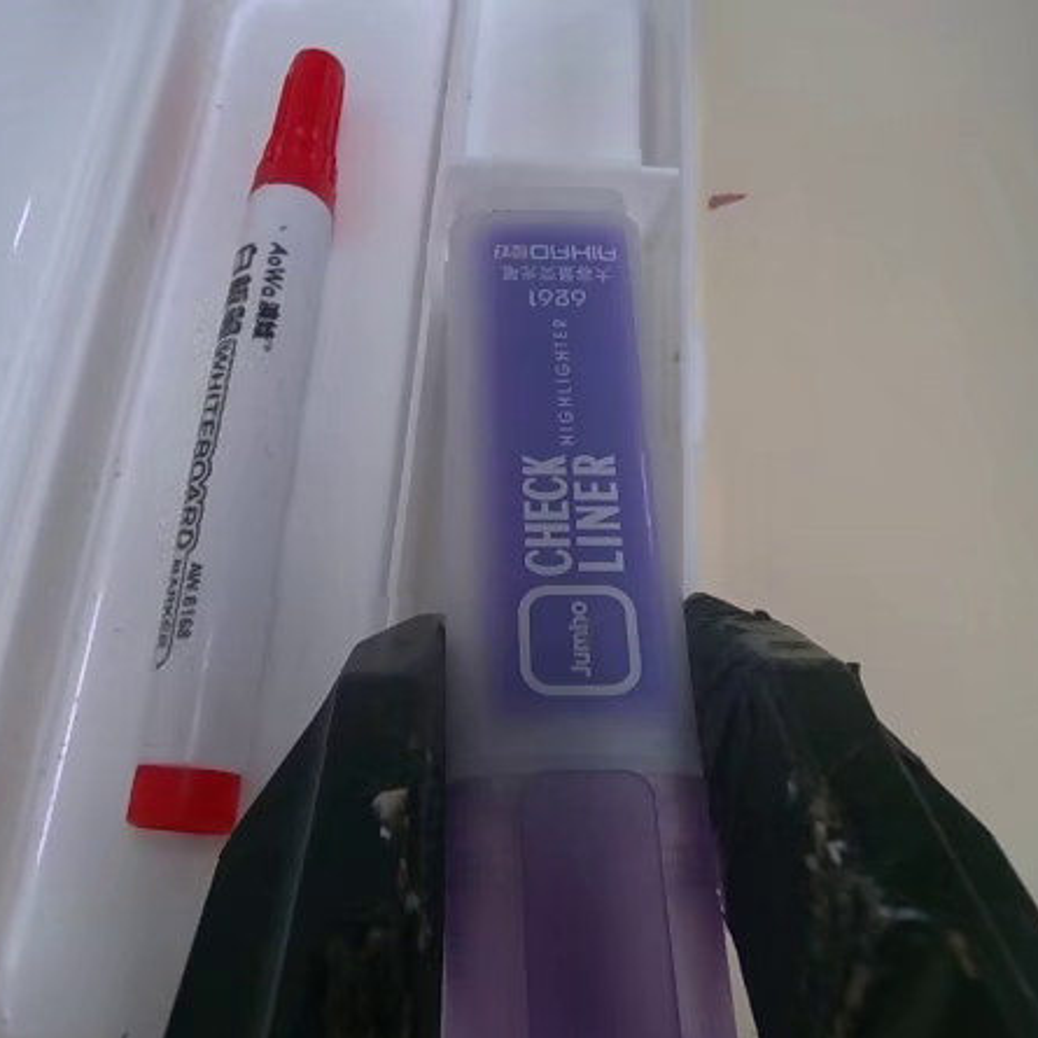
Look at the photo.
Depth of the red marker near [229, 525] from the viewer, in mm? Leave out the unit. 124
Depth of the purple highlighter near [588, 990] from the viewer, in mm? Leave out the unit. 77
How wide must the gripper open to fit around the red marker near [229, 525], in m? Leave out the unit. 0.014
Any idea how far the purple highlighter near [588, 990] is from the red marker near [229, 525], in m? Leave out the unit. 0.076
